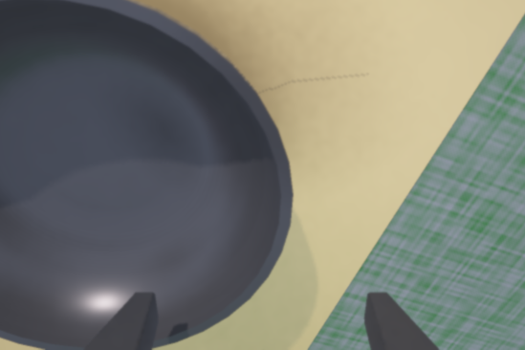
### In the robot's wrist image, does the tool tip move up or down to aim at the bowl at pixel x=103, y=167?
Up in the wrist-cam view.

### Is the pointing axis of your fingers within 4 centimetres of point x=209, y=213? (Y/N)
Y

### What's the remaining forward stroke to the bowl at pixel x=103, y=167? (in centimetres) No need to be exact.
Approx. 3 centimetres.

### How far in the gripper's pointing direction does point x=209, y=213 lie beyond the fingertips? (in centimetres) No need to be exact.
About 3 centimetres, forward only.

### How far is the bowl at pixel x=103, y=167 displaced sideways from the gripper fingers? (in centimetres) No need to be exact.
Around 5 centimetres to the left.

